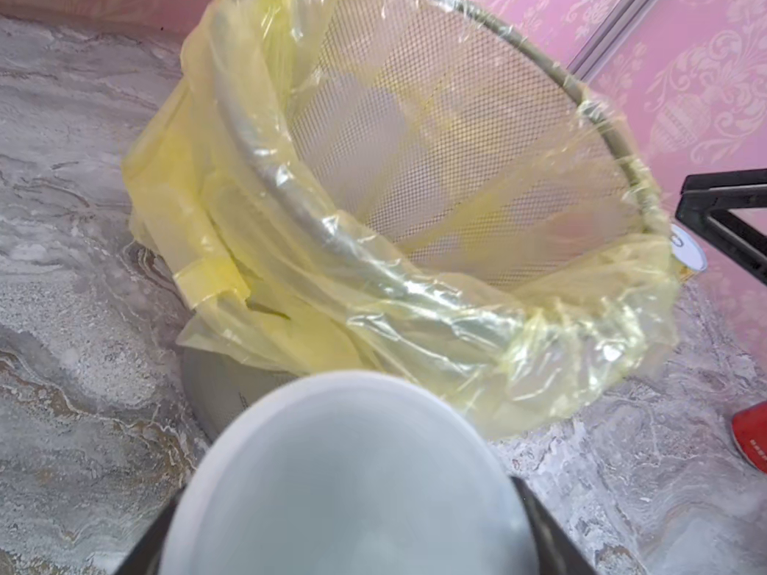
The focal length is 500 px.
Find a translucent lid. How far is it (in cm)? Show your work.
Pixel: (350, 550)
Edges: (173, 521), (527, 521)
Span in pixels = 527 − 173 = 354 px
True span ≈ 5.6 cm
Distance = focal length × true span ÷ span in pixels = 500 × 5.6 ÷ 354 = 7.9 cm
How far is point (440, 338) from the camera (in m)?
0.156
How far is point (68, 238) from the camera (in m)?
0.413
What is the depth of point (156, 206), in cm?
20.6
